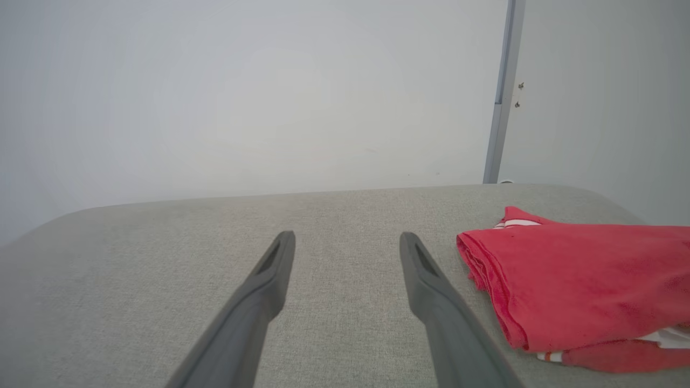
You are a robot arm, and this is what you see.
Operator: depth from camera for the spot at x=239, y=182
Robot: I'd estimate 65.0 centimetres.
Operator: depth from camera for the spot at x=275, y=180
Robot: I'd estimate 64.4 centimetres.
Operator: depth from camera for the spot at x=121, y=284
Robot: I'd estimate 30.4 centimetres.
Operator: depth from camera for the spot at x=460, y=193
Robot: I'd estimate 40.2 centimetres.
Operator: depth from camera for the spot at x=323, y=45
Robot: I'd estimate 50.4 centimetres.
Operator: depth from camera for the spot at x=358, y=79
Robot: I'd estimate 53.2 centimetres.
